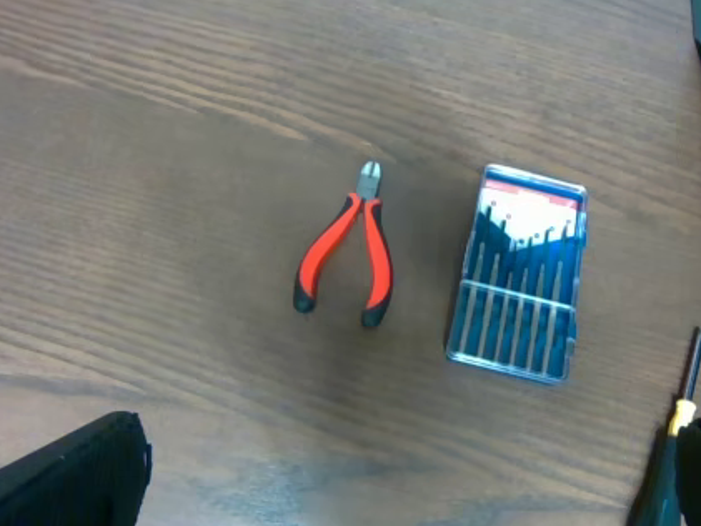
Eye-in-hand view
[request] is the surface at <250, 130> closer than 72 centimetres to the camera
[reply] Yes.
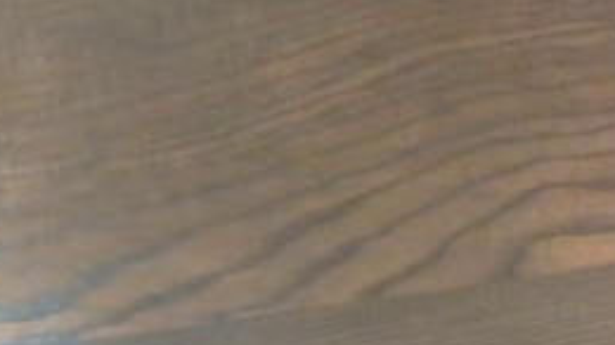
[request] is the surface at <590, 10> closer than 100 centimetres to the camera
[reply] Yes.
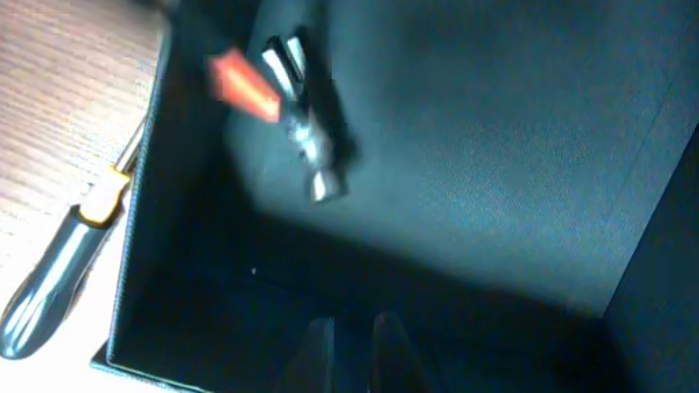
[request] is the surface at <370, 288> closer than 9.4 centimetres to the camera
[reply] No.
